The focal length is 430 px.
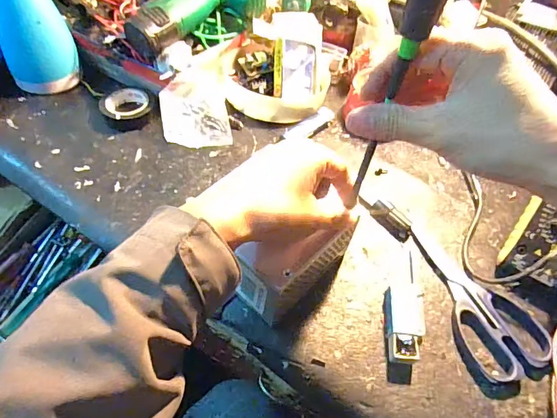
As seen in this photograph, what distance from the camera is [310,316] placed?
39.1cm

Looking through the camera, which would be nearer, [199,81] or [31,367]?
[31,367]

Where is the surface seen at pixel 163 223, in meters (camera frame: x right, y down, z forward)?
(-0.068, 0.009, 0.251)

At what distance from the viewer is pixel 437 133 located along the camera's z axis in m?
0.241

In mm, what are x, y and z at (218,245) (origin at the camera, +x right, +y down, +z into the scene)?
(-34, 21, 245)

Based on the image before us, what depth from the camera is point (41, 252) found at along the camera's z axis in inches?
21.07

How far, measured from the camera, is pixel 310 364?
364mm

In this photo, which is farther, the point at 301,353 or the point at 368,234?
the point at 368,234

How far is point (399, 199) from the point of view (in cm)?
47.8

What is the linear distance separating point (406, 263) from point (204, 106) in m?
0.297

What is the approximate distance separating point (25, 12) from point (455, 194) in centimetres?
52.8

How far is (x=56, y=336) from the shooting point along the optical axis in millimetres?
202

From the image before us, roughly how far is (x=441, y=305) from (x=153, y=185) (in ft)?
1.044

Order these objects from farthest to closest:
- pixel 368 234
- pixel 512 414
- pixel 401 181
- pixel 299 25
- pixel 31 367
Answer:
1. pixel 299 25
2. pixel 401 181
3. pixel 368 234
4. pixel 512 414
5. pixel 31 367

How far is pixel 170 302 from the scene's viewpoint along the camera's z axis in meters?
0.231

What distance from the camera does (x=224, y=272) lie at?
0.248 meters

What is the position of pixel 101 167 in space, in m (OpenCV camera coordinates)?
(-0.198, -0.046, 0.476)

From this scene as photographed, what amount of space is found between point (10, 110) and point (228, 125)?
0.266 meters

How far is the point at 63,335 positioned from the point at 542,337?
38.7 cm

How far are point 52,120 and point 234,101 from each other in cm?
22.1

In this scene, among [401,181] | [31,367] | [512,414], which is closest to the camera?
[31,367]

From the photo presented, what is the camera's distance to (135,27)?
48.0cm

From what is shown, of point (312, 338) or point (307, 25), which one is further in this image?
point (307, 25)
